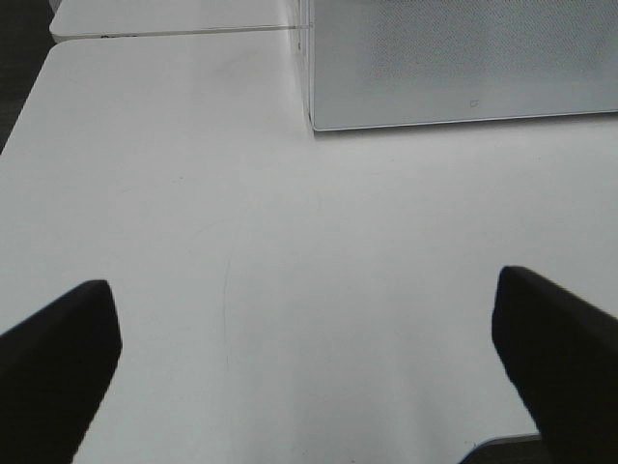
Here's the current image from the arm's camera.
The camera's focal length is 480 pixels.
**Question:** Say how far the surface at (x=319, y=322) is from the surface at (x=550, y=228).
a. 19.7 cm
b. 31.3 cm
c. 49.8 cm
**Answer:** a. 19.7 cm

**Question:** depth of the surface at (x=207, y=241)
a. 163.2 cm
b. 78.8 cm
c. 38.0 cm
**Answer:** c. 38.0 cm

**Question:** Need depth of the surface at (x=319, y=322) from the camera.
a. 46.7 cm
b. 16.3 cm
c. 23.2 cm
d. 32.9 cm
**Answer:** d. 32.9 cm

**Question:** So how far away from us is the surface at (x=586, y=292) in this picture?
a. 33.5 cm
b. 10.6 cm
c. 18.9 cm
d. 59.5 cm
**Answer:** a. 33.5 cm

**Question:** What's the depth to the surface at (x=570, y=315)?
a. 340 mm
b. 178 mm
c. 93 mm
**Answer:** c. 93 mm

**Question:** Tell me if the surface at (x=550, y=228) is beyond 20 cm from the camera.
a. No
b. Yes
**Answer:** b. Yes

